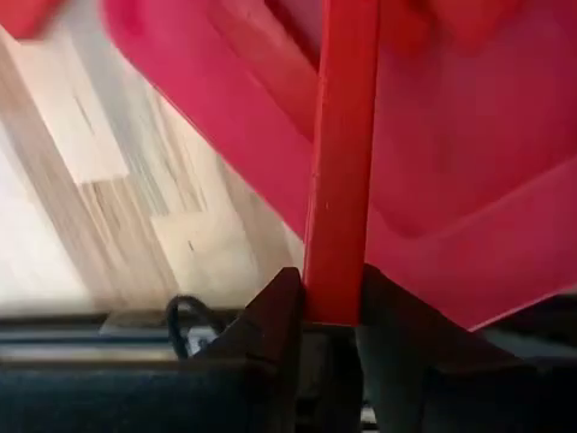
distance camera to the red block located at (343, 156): 9.3 cm.
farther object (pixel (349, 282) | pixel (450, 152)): Pixel (450, 152).
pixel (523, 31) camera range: 15.9 cm.
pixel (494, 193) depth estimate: 19.7 cm.
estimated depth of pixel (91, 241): 26.8 cm.
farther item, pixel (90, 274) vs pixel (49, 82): Pixel (90, 274).
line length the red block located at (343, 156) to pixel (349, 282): 3.0 cm.
